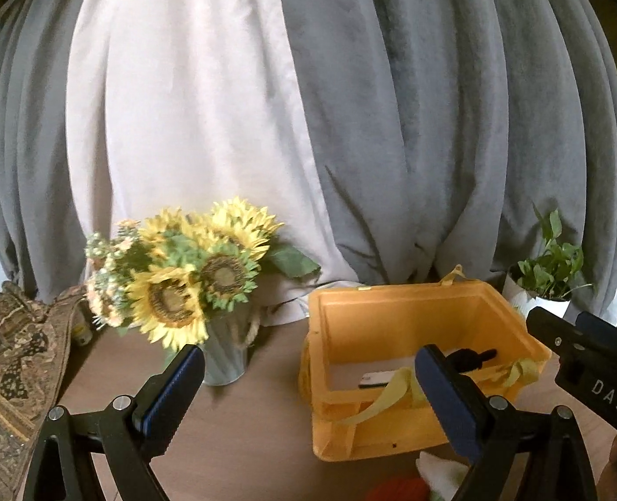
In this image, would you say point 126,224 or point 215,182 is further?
point 215,182

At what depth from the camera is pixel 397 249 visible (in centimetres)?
44.9

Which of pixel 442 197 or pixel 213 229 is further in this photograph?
pixel 442 197

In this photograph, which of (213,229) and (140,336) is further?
(140,336)

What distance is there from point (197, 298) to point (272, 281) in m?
0.255

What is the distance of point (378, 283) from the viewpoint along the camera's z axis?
1.789 feet

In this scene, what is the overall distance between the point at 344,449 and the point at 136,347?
1.432ft

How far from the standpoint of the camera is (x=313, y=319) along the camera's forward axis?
0.307 m

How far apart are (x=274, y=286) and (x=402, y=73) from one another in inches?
16.55

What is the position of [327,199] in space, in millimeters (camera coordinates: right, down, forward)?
(34, -95, 491)

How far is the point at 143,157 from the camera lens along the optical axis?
0.356 m

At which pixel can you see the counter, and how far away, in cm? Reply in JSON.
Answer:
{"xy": [242, 447], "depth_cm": 27.1}

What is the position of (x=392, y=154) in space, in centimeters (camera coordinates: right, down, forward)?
(12.2, -14.2, 36.4)

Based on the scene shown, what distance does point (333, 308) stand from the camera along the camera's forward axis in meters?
0.363

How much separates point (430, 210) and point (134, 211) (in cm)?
50.3

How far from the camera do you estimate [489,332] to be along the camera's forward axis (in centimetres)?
32.5

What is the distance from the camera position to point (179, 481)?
20.9cm

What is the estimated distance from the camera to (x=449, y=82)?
338 mm
